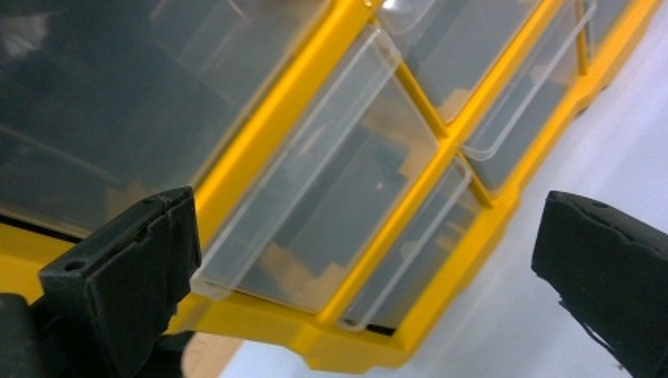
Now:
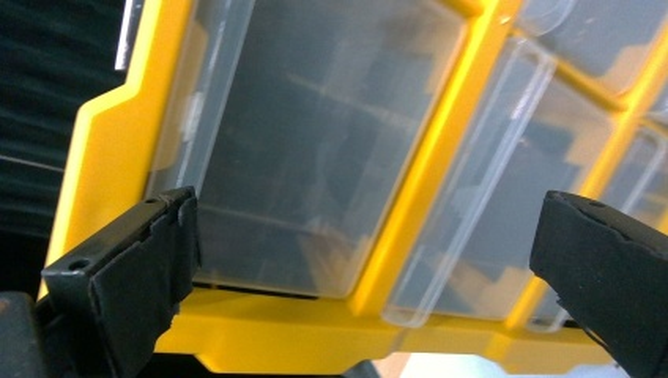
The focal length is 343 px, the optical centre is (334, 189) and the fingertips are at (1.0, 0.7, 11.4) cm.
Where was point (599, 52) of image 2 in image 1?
[440, 84]
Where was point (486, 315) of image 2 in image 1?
[301, 306]
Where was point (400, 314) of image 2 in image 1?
[207, 285]
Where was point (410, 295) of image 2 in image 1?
[218, 267]
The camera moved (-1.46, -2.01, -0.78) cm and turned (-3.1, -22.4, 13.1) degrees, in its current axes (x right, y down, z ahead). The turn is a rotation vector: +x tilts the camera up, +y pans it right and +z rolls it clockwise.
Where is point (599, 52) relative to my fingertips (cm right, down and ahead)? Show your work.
In image 1: (440, 84)
Lens distortion: small
Without the rotation = (440, 84) rotated by (3.1, 22.4, -13.1) degrees = (581, -7)
Shift in y = -7 - 52 = -59 px
Pixels from centre = -7 - 189 = -196 px
Depth = (focal length × move down - pixels from centre × move ahead) / shift = (343 × (-2.01) - (-196) × (-0.78)) / (-59) = (-689.43 - 152.88) / (-59) = -842.31 / (-59) = 14.3 cm
Right of the camera ≈ 11.2 cm
Down from the camera ≈ -5.8 cm
Offset = (right, down, depth) - fingertips = (11.2, -5.8, 14.3) - (1.0, 0.7, 11.4) = (10.2, -6.5, 2.9) cm
Between the fingers? no
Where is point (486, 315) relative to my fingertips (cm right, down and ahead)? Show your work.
In image 1: (301, 306)
Lens distortion: small
Without the rotation = (301, 306) rotated by (3.1, 22.4, -13.1) degrees = (464, 280)
Shift in y = 280 - 315 = -35 px
Pixels from centre = 280 - 189 = 91 px
Depth = (focal length × move down - pixels from centre × move ahead) / shift = (343 × (-2.01) - 91 × (-0.78)) / (-35) = (-689.43 - (-70.98)) / (-35) = -618.45 / (-35) = 17.7 cm
Right of the camera = (x - centre x) × depth / focal length = (486 - 334) × 17.7 / 343 = 7.8 cm
Down from the camera = (y - centre y) × depth / focal length = (315 - 189) × 17.7 / 343 = 6.5 cm
Offset = (right, down, depth) - fingertips = (7.8, 6.5, 17.7) - (1.0, 0.7, 11.4) = (6.8, 5.8, 6.3) cm
Between the fingers? no
